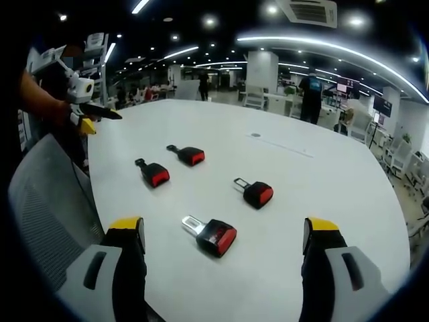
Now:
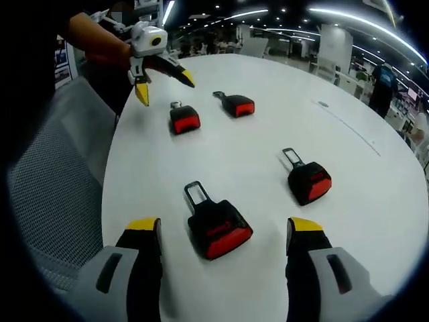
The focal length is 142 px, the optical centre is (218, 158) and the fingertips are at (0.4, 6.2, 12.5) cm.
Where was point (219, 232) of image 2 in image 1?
[218, 236]
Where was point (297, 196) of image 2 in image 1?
[253, 204]
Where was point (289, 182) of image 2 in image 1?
[244, 198]
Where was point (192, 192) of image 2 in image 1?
[187, 222]
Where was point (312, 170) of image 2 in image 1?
[257, 186]
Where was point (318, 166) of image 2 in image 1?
[260, 183]
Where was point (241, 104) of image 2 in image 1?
[194, 154]
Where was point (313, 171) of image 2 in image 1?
[258, 187]
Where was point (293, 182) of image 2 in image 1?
[247, 197]
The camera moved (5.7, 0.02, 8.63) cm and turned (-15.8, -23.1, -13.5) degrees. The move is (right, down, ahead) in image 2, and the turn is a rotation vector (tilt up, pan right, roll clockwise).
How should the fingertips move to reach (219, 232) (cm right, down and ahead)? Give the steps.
Match in image 1: (218, 236)
Lens distortion: too large to triangulate
Depth: about 11.3 cm
Right of the camera: about 0.0 cm
Down from the camera: about 6.5 cm
From the fingertips = (right, down, depth) - fingertips = (0.0, 6.5, 11.3) - (0.4, 6.2, 12.5) = (-0.4, 0.3, -1.2) cm
Is that point where the fingertips would close? yes
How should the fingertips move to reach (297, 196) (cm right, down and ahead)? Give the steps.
Match in image 1: (253, 204)
Lens distortion: too large to triangulate
Depth: about 15.8 cm
Right of the camera: about 10.2 cm
Down from the camera: about 4.9 cm
From the fingertips = (right, down, depth) - fingertips = (10.2, 4.9, 15.8) - (0.4, 6.2, 12.5) = (9.8, -1.3, 3.3) cm
Is that point where the fingertips would close? no
